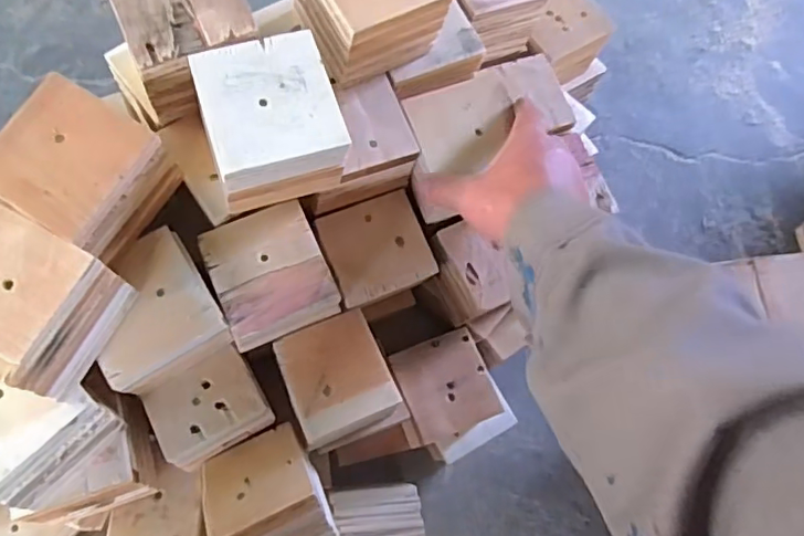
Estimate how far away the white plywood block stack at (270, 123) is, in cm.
46.0
